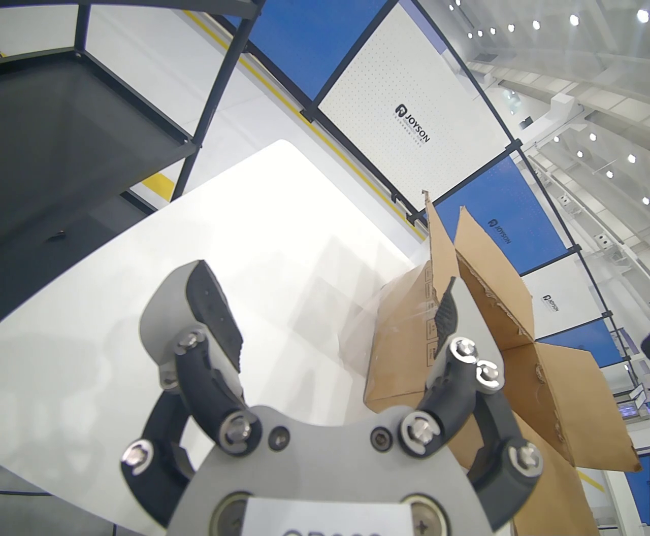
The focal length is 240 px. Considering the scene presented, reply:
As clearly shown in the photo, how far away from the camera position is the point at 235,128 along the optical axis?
4.635ft

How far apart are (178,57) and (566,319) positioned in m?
4.797

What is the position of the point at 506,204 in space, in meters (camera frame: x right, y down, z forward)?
(1.723, -0.632, 2.331)

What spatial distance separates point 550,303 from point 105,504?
4.071 meters

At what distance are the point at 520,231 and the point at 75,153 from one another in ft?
10.543

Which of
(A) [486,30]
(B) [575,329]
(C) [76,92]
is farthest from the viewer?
(A) [486,30]

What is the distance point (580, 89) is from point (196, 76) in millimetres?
6796

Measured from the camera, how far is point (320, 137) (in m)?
2.144

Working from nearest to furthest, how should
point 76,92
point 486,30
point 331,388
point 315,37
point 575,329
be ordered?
point 331,388 < point 76,92 < point 315,37 < point 575,329 < point 486,30

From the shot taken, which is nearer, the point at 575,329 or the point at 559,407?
the point at 559,407

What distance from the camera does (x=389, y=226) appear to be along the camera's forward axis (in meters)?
2.185

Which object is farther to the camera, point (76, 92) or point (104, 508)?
point (76, 92)

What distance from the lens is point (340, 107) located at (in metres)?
2.065

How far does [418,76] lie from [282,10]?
3.729 ft

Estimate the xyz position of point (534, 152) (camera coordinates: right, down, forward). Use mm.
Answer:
(4215, -2412, 4744)

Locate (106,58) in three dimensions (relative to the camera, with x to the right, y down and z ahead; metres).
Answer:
(-1.055, -0.985, 1.014)

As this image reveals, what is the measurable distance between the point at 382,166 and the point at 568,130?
528.4 cm

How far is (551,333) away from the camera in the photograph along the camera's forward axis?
3.258 metres

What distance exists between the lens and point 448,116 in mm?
1966

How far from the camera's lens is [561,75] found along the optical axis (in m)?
4.535

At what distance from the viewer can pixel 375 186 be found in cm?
241.4

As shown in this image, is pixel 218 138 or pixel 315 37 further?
pixel 315 37

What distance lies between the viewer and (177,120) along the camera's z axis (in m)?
1.145
